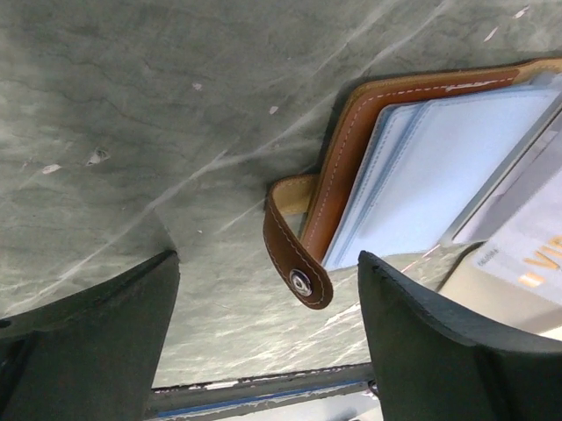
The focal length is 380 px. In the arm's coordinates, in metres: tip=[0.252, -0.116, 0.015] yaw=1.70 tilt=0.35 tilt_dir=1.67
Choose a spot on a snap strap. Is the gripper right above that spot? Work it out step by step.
Snap strap: pixel (297, 263)
Where the gripper would land: (257, 233)
Offset right in the picture ≈ 0.006 m
Offset up in the picture ≈ 0.020 m (measured in the arm's xy plane; from this camera angle, the point appears below the landing spot)
Picture right, in the arm's axes = (cos(yaw), sin(yaw)) = (cos(1.70), sin(1.70)) = (-0.129, 0.992)
Picture up, in the arm's axes = (-sin(yaw), cos(yaw)) = (-0.992, -0.129)
Move = offset right * picture right + offset up * picture up = 0.006 * (-0.129, 0.992) + 0.020 * (-0.992, -0.129) = (-0.021, 0.003) m
Target = tip + move = (0.252, -0.116) + (-0.021, 0.003) = (0.231, -0.113) m
Distance to move = sqrt((-0.021)^2 + 0.003^2) = 0.021 m
Lined up (within 0.02 m)? 0.021 >= 0.02, so no
